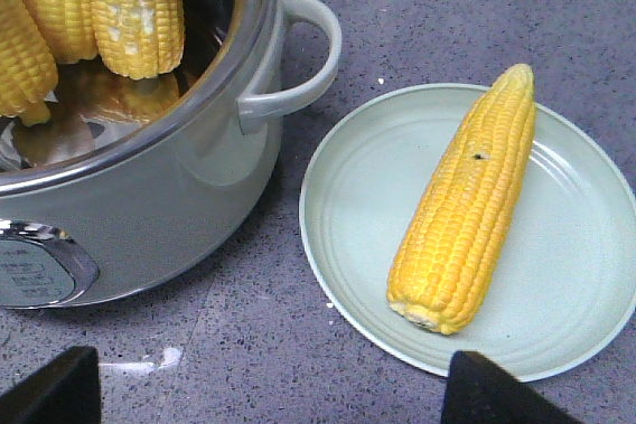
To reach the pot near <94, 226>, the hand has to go left.
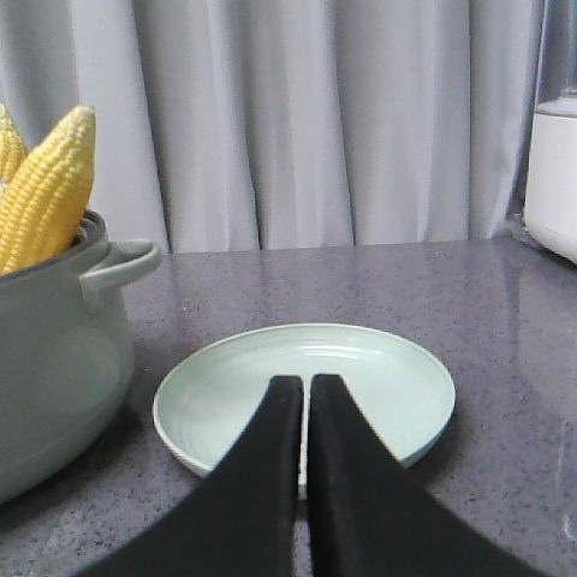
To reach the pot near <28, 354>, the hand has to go left.
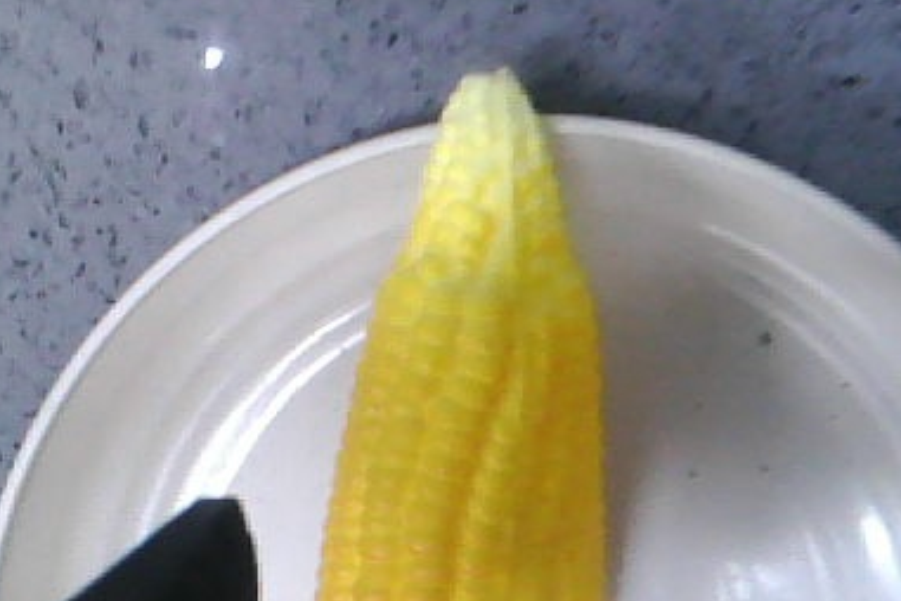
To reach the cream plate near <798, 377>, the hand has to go right.
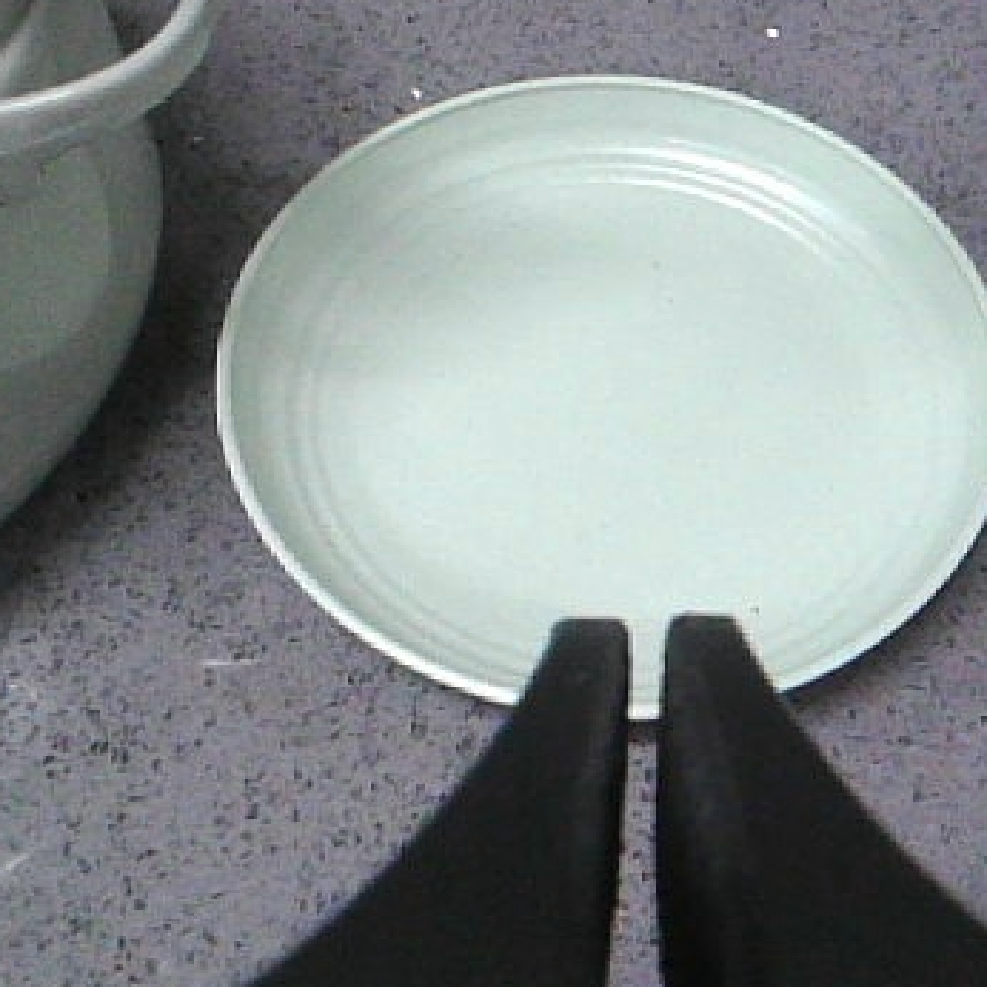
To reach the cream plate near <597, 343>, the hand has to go left.
